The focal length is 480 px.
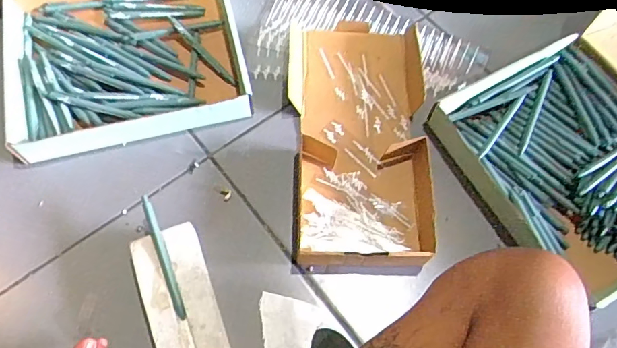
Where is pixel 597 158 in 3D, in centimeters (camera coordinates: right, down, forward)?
(36.1, -2.0, 60.1)

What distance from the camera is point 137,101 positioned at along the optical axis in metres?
0.637

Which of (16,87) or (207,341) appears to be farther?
(16,87)

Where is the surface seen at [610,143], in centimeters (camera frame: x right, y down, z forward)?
(38.3, -3.8, 60.9)

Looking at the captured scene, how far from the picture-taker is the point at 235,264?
0.580 metres

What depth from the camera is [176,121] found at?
2.052 ft

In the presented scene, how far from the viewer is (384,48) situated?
704 mm

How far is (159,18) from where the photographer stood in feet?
2.287

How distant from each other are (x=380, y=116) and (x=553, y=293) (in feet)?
1.090

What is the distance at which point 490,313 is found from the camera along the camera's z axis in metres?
0.413

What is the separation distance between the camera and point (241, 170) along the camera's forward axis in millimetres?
625

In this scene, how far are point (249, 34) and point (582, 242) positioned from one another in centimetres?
52.6

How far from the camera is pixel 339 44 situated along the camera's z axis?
70.2cm

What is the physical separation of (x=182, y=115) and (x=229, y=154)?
0.078m

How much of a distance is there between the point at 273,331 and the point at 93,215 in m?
0.263

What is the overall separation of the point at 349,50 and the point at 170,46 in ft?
0.841

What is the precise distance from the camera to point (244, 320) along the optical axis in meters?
0.551

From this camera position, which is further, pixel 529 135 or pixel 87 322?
pixel 529 135

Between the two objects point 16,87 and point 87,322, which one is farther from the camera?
point 16,87

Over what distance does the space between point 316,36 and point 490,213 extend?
34.9 centimetres

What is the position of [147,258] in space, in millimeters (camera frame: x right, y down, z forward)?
(-179, 94, 531)
